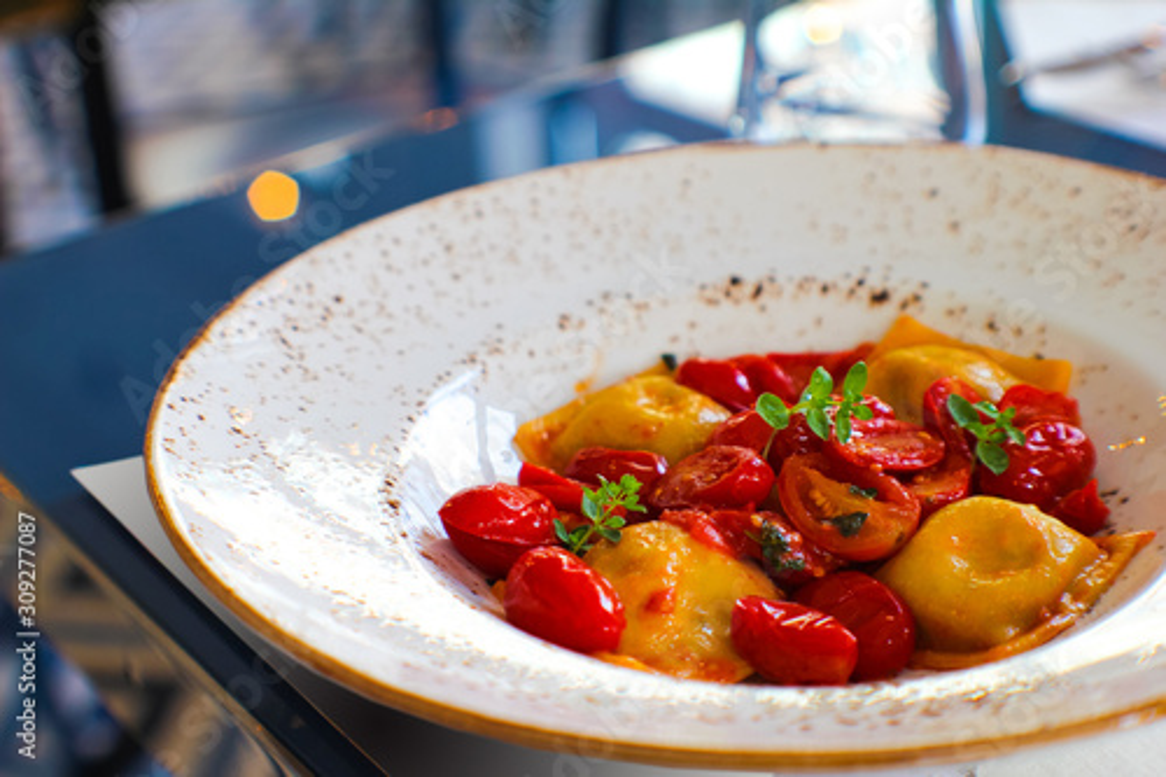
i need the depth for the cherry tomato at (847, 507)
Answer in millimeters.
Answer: ~409 mm.
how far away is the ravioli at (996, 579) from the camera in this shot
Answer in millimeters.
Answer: ~397 mm.
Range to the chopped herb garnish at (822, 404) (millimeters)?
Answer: ~415 mm.
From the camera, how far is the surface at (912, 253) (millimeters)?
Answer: ~506 mm.
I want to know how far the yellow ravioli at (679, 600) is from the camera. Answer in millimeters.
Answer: ~394 mm.
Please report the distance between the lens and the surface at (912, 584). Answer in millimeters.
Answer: ~399 mm.
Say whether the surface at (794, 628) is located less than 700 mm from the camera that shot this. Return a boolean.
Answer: True
